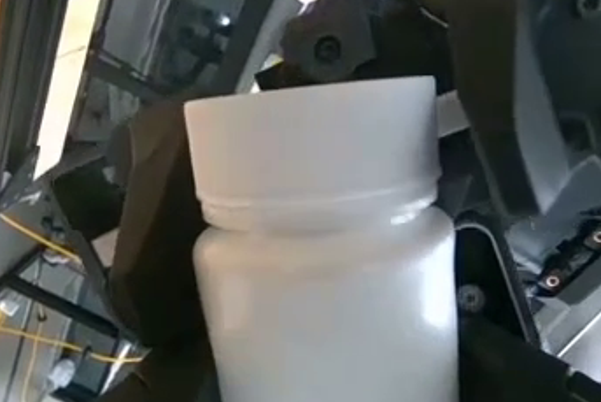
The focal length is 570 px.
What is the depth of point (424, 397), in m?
0.077
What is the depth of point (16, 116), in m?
0.538
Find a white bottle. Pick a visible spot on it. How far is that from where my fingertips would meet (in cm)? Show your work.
Where the fingertips would meet: at (344, 322), depth ≈ 10.9 cm
White bottle: at (323, 257), depth ≈ 7.1 cm
Ahead = object depth − fingertip depth = 7.1 − 10.9 = -3.8 cm
Right of the fingertips ≈ -0.6 cm
Down from the fingertips ≈ -1.5 cm
Straight-line distance = √(ahead² + right² + down²) = √((-3.8)² + (-0.6)² + (-1.5)²) = 4.1 cm
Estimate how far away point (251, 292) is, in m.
0.073
